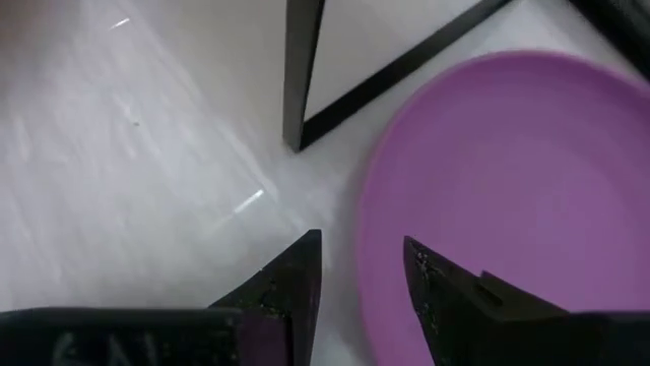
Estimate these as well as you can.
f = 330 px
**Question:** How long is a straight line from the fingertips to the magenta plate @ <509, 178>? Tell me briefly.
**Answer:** The distance separating the magenta plate @ <509, 178> from the fingertips is 11.1 cm.

